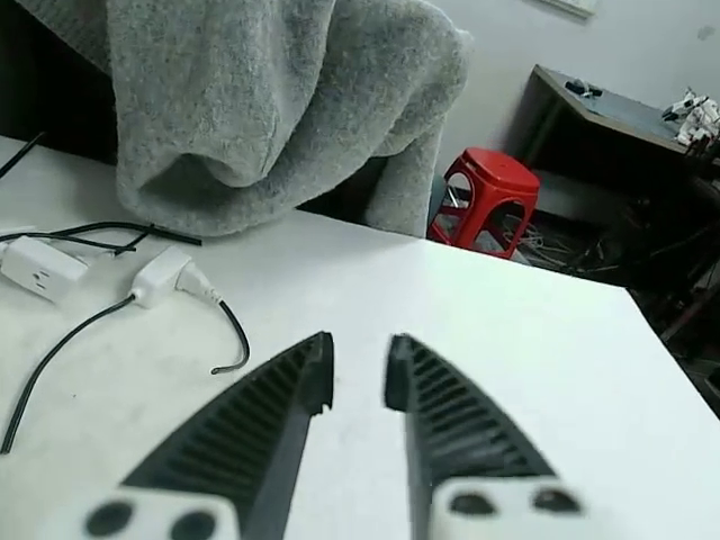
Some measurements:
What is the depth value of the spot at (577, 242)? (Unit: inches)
Roughly 78.9 inches.

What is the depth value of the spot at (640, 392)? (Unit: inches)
Roughly 19.9 inches.

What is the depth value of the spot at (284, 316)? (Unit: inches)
Roughly 17.0 inches.

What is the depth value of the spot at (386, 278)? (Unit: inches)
Roughly 20.6 inches.

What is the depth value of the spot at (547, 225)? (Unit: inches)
Roughly 79.9 inches.

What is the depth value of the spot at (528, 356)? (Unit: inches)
Roughly 19.4 inches.

